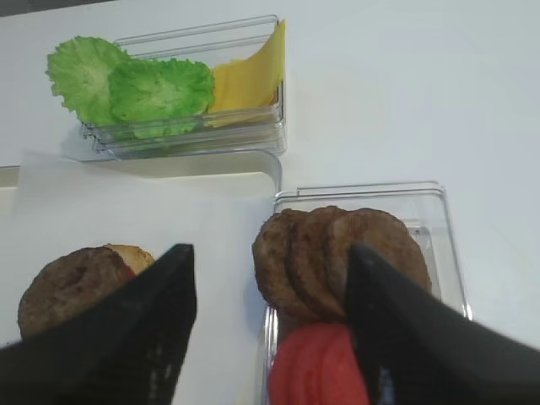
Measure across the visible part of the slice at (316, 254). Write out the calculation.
Real span ≈ 7.6 cm
Edge pixels: (315, 312), (317, 208)
Span in pixels = √((317 - 315)² + (312 - 208)²) = 104 px
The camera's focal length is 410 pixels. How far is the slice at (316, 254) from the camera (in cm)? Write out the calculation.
Depth = focal length · real span / span in pixels = 410 · 7.6 / 104 = 30.0 cm
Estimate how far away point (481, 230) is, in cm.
34.1
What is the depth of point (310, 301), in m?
0.283
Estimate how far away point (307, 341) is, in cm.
27.5
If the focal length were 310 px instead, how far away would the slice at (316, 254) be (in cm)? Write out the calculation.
Depth = focal length · real span / span in pixels = 310 · 7.6 / 104 = 22.7 cm
